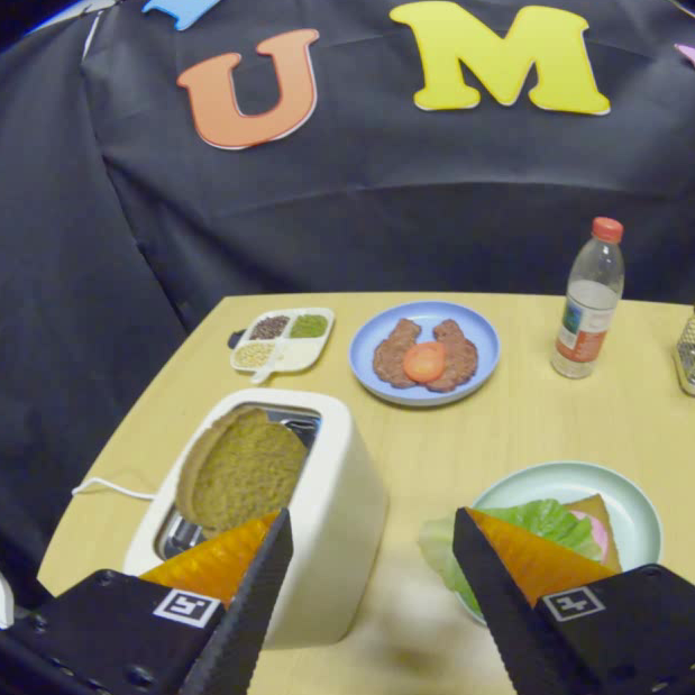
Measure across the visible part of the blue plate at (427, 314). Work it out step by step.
Actual size ≈ 20.9 cm
Edge pixels: (350, 353), (499, 353)
Size in pixels = 499 − 350 = 149 px
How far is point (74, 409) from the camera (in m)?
0.628
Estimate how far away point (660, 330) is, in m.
0.465
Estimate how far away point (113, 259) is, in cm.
67.3
